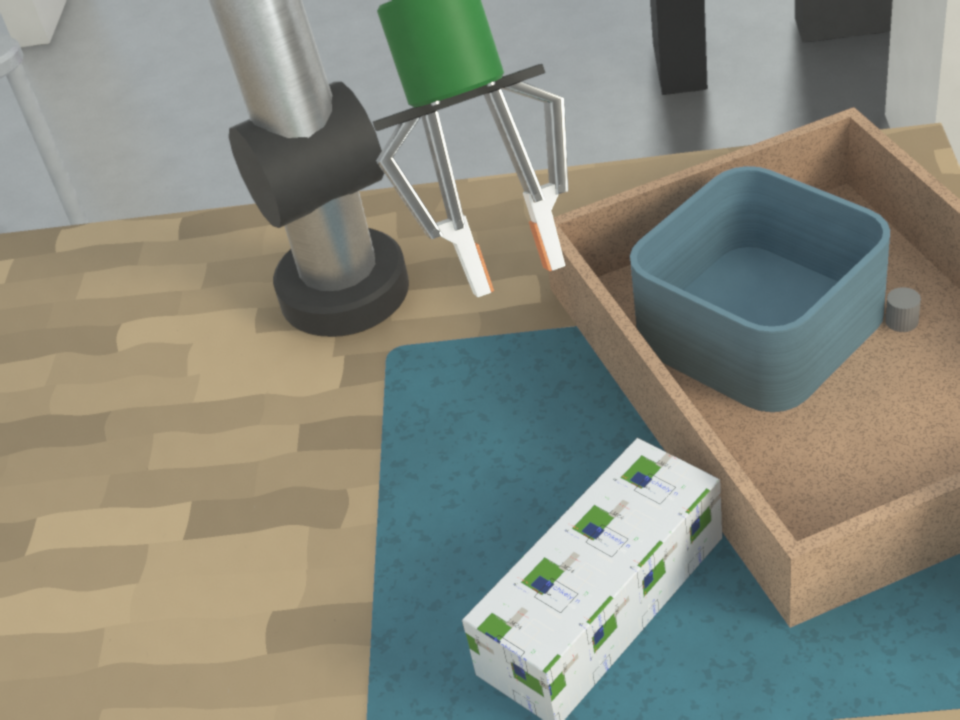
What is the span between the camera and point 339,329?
4.019ft

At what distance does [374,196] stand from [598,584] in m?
0.571

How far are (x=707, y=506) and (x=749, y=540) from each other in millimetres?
36

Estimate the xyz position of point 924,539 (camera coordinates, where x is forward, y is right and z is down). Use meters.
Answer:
(0.954, 0.298, 0.120)

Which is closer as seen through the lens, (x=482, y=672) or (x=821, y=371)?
(x=482, y=672)

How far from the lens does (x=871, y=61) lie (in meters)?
2.568

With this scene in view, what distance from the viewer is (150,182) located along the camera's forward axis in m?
2.613

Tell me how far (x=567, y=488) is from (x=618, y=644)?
0.513 ft

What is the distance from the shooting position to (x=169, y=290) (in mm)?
1316

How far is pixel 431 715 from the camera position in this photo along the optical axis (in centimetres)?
94.9

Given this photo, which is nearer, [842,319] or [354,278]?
[842,319]

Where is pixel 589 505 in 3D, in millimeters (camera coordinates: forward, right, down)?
(975, 75, 100)

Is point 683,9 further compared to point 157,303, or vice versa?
point 683,9

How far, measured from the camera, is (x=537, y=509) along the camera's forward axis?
41.90 inches

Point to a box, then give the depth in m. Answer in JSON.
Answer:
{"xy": [594, 580], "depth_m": 0.930}

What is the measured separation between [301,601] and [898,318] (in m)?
0.517

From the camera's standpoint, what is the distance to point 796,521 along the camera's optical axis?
1.019 m

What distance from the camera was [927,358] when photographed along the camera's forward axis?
1115 millimetres
